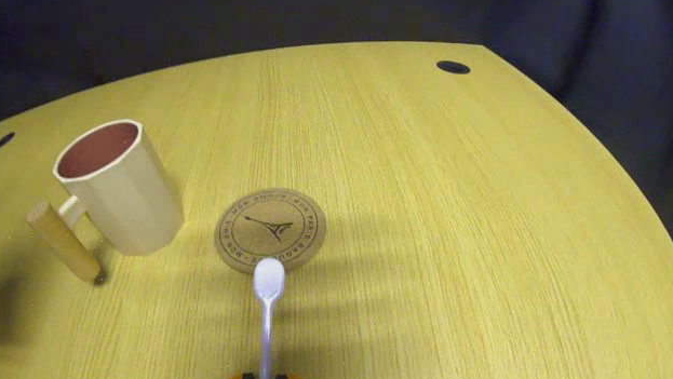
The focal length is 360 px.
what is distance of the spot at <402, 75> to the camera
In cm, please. ~49.9 centimeters
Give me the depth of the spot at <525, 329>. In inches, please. ~7.8 inches
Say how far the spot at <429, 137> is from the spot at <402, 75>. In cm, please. ~18.3 centimeters
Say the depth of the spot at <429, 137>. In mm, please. ~371 millimeters
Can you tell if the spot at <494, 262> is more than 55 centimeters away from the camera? no
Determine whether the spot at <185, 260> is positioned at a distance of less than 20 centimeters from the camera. no
